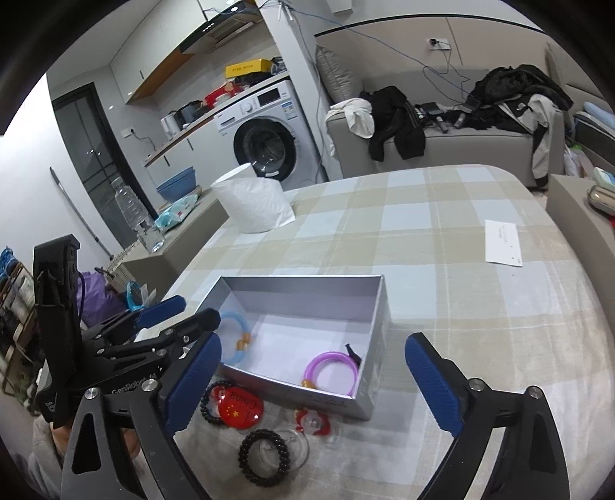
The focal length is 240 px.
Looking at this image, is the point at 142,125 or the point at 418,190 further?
the point at 142,125

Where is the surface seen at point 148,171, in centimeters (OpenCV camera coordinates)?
(-170.2, -97.8, 183.2)

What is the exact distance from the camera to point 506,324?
15.8 centimetres

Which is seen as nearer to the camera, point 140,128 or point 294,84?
point 294,84

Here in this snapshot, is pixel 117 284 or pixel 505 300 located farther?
pixel 117 284

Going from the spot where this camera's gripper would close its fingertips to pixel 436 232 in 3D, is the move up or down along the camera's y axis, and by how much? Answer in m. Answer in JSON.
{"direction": "up", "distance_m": 0.083}

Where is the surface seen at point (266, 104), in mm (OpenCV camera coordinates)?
(-290, -969, 1149)

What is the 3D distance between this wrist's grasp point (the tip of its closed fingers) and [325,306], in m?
0.097

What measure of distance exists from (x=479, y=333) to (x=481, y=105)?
132.6 cm

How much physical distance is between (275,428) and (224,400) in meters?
0.055

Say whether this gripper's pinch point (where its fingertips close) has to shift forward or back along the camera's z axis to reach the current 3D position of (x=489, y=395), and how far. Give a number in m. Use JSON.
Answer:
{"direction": "back", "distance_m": 0.076}

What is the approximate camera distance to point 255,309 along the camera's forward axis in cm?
28.1

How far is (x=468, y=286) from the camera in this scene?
0.675ft

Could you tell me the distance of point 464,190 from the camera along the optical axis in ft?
1.084

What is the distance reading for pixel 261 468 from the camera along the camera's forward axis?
0.139 metres

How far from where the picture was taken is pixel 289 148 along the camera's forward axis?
1289 millimetres

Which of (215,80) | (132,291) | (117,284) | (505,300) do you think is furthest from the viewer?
(215,80)

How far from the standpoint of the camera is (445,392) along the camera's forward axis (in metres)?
0.065

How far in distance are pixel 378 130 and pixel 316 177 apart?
53.7 cm

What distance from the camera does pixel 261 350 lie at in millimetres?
238

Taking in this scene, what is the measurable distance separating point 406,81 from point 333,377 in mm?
1731

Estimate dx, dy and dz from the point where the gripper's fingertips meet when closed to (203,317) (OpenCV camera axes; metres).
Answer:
(-0.083, 0.001, 0.029)

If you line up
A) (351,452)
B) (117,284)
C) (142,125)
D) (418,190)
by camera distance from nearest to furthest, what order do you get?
(351,452) → (418,190) → (117,284) → (142,125)

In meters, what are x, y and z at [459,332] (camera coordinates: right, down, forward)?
(0.129, 0.058, 0.176)

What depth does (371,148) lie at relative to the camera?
1.023m

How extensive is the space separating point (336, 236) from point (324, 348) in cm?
18.4

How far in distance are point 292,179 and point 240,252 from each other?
3.807 ft
